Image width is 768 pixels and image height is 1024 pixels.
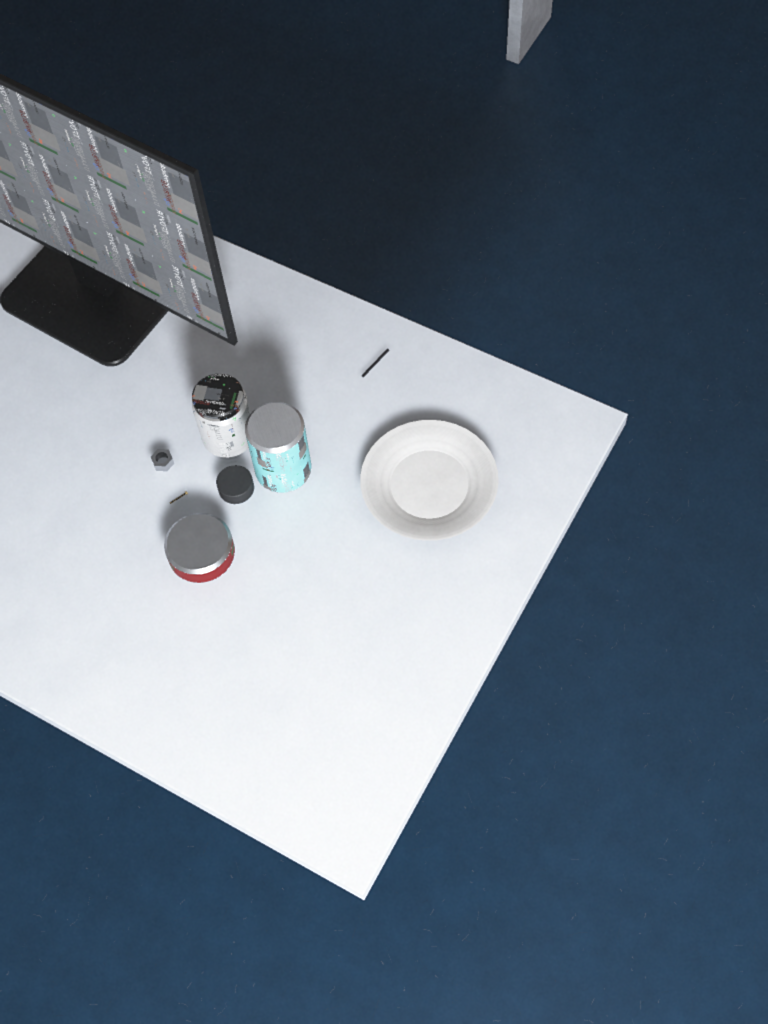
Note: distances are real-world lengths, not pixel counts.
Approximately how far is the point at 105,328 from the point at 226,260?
7.90 inches

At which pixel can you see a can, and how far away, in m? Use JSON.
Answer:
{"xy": [278, 447], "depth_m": 1.642}

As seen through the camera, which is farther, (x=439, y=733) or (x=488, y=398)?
(x=488, y=398)

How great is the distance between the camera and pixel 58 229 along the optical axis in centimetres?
177.1

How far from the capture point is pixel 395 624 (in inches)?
64.82

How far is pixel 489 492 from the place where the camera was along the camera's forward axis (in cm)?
170.9

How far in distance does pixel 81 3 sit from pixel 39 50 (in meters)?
0.189

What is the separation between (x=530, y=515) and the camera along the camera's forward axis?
1.709 meters

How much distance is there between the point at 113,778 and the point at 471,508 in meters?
1.155

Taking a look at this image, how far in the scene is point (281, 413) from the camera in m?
1.664

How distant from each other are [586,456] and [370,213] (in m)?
1.562

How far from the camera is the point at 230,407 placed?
66.09 inches

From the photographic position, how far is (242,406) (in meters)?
1.698

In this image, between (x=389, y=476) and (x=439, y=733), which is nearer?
(x=439, y=733)

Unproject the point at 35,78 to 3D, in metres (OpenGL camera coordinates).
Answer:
(-0.879, 1.093, -3.390)

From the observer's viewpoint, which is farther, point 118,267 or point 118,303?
point 118,303

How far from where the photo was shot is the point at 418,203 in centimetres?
315.5

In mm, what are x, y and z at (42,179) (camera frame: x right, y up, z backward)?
(-427, 416, -1681)
